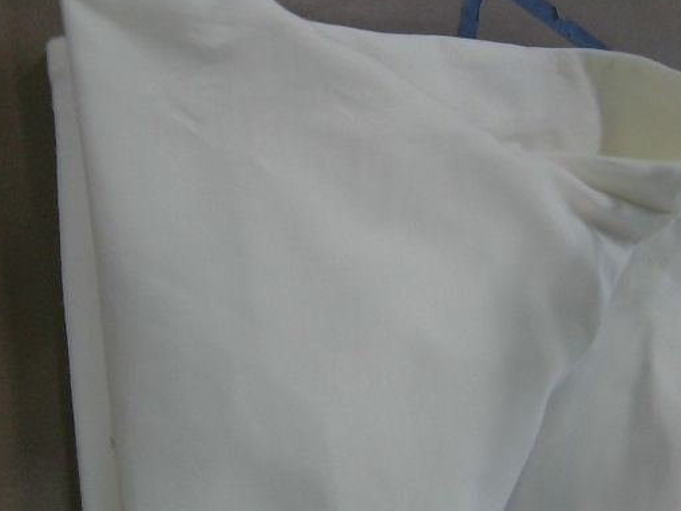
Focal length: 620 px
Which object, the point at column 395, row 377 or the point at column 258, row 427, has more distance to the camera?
the point at column 395, row 377
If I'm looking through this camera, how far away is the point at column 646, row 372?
roughly 30.2 centimetres
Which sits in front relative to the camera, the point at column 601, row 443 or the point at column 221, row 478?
the point at column 221, row 478
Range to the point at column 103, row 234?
roughly 16.0 centimetres
